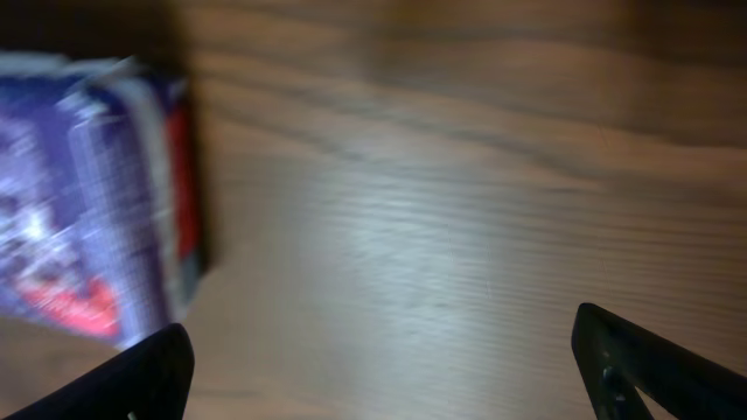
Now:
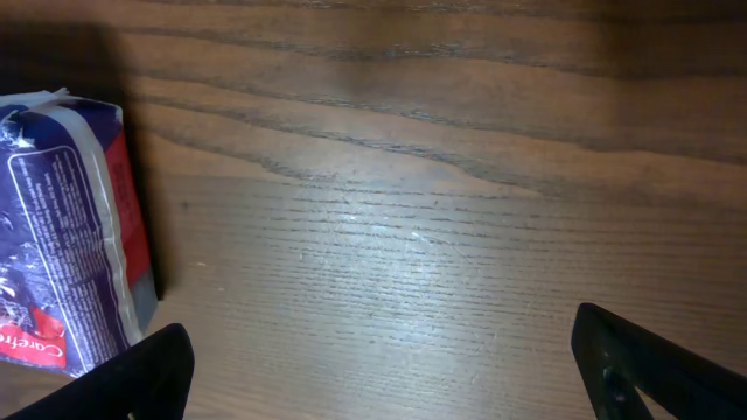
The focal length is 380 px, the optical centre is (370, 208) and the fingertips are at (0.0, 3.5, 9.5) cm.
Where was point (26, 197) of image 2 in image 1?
[88, 168]
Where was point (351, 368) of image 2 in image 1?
[389, 357]
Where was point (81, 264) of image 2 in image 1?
[134, 236]
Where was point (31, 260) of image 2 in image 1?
[89, 230]
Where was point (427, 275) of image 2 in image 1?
[471, 267]
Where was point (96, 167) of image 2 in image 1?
[154, 141]
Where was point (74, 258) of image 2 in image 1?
[128, 230]
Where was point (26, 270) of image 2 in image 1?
[85, 239]
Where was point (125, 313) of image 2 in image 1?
[171, 288]
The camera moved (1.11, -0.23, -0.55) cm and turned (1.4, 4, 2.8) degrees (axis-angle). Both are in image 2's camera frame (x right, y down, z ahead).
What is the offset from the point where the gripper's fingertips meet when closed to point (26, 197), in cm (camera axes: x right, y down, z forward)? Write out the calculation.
Same point in image 1: (88, 168)
Lens distortion: small, but the shift is too small to rely on once the turn is undone
Estimated depth ≈ 12.5 cm
Right of the camera ≈ -11.5 cm
Down from the camera ≈ -0.4 cm
Offset = (right, down, depth) - fingertips = (-11.5, -0.4, 12.5) - (0.0, 3.5, 9.5) = (-11.5, -3.9, 3.0) cm
Would closing now pinch that exact spot? no
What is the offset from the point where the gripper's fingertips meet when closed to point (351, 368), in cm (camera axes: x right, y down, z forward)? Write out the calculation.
Same point in image 1: (389, 357)
Lens distortion: small
With the camera's turn undone = (389, 357) rotated by (-1.4, -4, -2.8) degrees = (370, 367)
Shift in x = 370 - 351 = 19 px
Pixels from centre = 370 - 370 = 0 px
Depth = (focal length · move right - pixels from centre · move ahead) / shift = (380 · 1.11 - 0 · (-0.55)) / 19 = (421.8 - 0) / 19 = 421.8 / 19 = 22.2 cm
Right of the camera = (x - centre x) · depth / focal length = (351 - 370) · 22.2 / 380 = -1.1 cm
Down from the camera = (y - centre y) · depth / focal length = (368 - 208) · 22.2 / 380 = 9.3 cm
Offset = (right, down, depth) - fingertips = (-1.1, 9.3, 22.2) - (0.0, 3.5, 9.5) = (-1.1, 5.8, 12.7) cm
Would closing now pinch that exact spot? no
